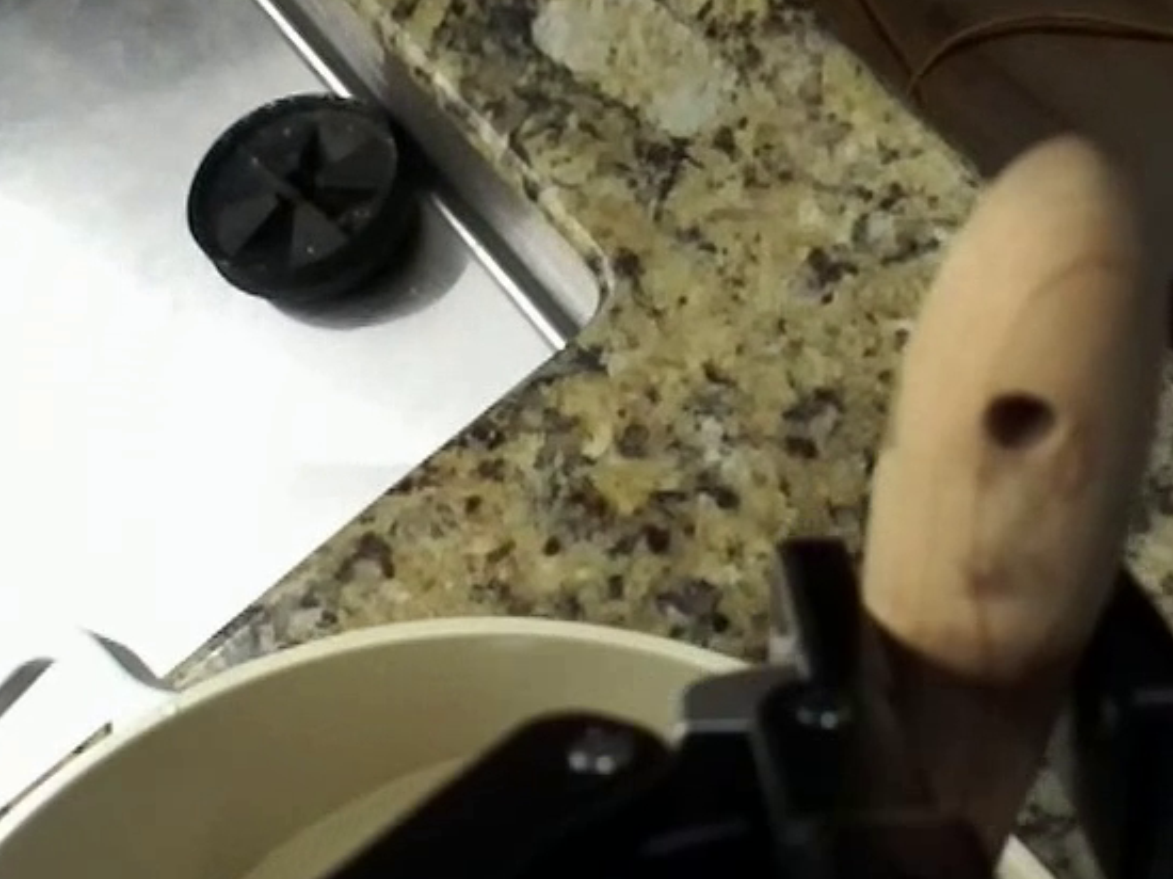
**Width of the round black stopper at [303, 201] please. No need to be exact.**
Approx. 9 cm

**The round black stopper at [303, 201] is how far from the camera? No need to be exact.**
Approx. 58 cm

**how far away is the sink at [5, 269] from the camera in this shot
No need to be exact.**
Approx. 63 cm

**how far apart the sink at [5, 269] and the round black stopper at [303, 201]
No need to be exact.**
Approx. 14 cm

